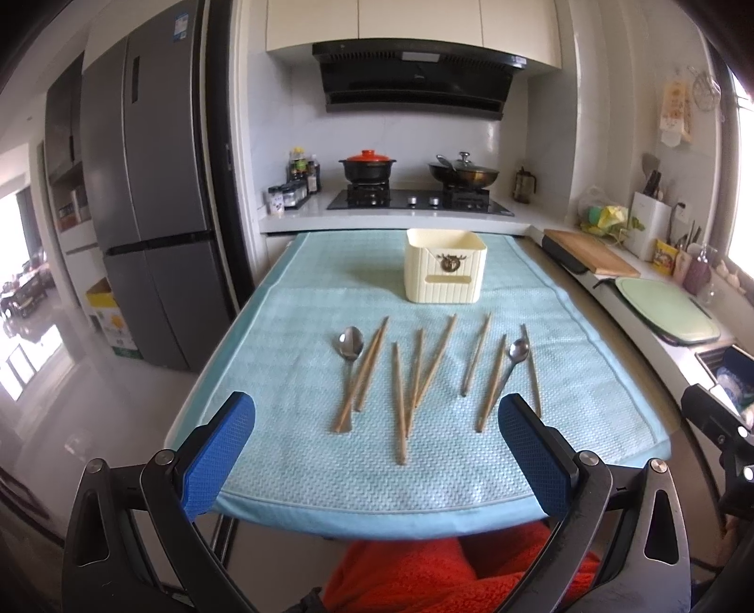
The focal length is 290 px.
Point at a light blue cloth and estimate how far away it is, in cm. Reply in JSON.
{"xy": [297, 475], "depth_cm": 29.8}
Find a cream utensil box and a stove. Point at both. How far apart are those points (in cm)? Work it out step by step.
Cream utensil box: pixel (443, 267), depth ≈ 56.3 cm
Stove: pixel (359, 196), depth ≈ 117.1 cm
Difference in the image plane ≈ 44.8 cm
Depth difference = 117.1 − 56.3 = 60.8 cm
Total distance = √(difference in the image plane² + depth difference²) = √(44.8² + 60.8²) = 75.5 cm
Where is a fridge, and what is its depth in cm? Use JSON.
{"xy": [166, 245], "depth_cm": 98.9}
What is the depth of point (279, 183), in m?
1.202
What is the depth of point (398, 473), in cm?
30.2
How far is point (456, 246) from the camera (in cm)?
66.2
